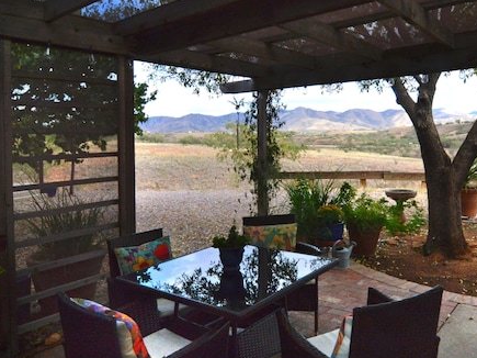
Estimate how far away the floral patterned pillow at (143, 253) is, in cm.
283.2
